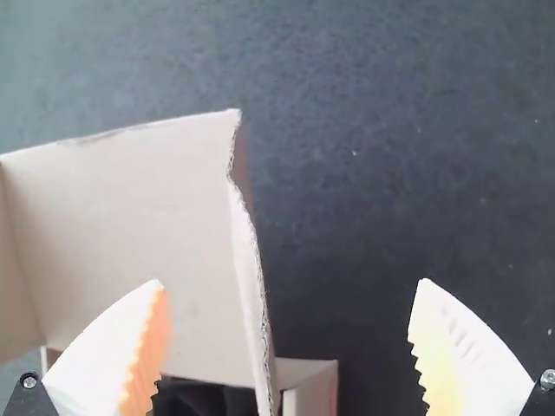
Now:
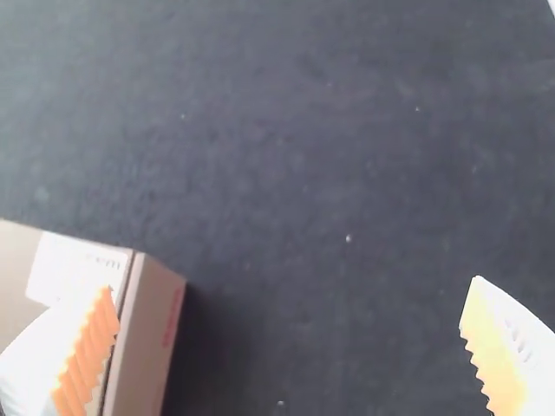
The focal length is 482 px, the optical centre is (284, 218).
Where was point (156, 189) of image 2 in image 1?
[324, 254]
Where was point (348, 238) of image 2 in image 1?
[548, 330]
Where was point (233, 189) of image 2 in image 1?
[425, 262]
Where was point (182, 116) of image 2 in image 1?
[353, 151]
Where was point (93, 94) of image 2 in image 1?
[222, 107]
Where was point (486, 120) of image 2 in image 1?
out of view
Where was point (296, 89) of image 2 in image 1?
[496, 123]
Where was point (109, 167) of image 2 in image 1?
[258, 218]
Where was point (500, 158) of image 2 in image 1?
out of view
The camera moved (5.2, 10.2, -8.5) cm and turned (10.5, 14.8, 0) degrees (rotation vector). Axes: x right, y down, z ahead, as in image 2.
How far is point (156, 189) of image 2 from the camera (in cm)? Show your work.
Match in image 1: (324, 254)
Lens distortion: small
Without the rotation = (324, 254) rotated by (-10.5, -14.8, 0) degrees = (197, 347)
Parallax in y = 347 - 189 = 158 px
Pixels from centre = 347 - 218 = 129 px
Depth = (focal length · move down - pixels from centre · move ahead) / parallax = (482 · 10.2 - 129 · (-8.5)) / 158 = (4916.4 - (-1096.5)) / 158 = 6012.9 / 158 = 38.1 cm
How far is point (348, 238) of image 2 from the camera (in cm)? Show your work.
Match in image 1: (548, 330)
Lens distortion: too large to triangulate
Depth by eye ≈ 35.0 cm
